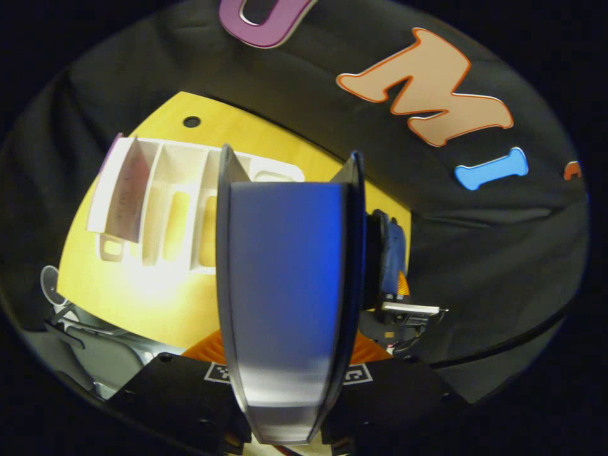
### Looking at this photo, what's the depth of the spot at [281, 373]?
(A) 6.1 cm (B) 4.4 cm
A

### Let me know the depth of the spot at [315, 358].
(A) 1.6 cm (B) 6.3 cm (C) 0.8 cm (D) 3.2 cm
B

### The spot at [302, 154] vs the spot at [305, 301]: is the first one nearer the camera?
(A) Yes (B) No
B

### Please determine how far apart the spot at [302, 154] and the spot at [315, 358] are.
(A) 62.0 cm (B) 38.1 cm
A

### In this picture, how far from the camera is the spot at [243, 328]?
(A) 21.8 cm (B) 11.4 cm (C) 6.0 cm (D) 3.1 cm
C

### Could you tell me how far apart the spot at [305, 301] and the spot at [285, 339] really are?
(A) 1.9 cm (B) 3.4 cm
A

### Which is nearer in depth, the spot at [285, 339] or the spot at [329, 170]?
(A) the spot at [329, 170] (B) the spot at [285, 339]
B

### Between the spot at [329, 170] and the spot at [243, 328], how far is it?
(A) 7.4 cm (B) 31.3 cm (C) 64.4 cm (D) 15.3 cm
C

